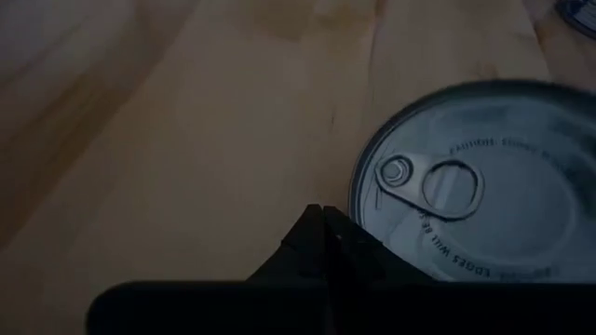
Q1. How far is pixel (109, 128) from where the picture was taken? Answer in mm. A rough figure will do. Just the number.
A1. 135

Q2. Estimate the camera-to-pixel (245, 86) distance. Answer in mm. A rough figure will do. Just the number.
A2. 161

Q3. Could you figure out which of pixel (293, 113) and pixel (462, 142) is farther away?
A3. pixel (293, 113)

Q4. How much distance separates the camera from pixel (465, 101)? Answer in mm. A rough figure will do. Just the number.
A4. 111

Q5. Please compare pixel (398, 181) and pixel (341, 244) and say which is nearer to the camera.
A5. pixel (341, 244)

